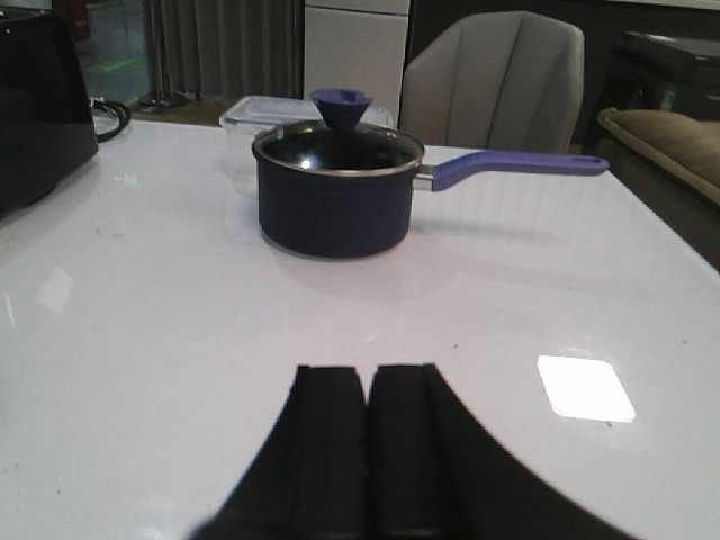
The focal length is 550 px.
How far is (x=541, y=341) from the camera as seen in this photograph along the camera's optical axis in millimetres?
442

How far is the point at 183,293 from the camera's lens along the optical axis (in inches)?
18.27

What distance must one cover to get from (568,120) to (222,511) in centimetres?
142.7

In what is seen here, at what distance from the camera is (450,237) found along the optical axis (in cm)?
59.9

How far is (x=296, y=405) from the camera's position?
0.102 m

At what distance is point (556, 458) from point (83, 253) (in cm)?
42.7

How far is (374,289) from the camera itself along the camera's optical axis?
1.616ft

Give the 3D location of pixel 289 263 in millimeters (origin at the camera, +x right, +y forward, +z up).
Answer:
(-63, 523, -6)

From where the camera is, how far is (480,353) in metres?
0.421

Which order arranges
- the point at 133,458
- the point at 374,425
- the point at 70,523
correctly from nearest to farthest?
the point at 374,425, the point at 70,523, the point at 133,458

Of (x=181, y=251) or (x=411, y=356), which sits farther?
(x=181, y=251)

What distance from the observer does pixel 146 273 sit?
48.7 centimetres

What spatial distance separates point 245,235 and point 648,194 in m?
1.234

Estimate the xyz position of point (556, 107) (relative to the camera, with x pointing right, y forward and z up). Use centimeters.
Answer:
(49.7, 138.6, 37.2)

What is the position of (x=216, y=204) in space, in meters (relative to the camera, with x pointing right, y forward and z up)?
(-0.160, 0.635, 0.060)

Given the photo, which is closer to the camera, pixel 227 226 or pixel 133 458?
pixel 133 458

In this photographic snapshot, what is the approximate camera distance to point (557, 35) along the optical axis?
1.450 metres

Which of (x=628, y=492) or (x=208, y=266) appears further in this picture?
(x=208, y=266)

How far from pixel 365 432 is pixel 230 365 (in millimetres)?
310

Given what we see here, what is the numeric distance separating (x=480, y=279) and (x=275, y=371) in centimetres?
23.0

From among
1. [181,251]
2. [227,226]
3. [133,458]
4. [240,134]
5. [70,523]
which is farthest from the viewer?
[240,134]

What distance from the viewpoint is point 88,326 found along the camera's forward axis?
16.36 inches

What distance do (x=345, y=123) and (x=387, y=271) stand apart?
0.494ft
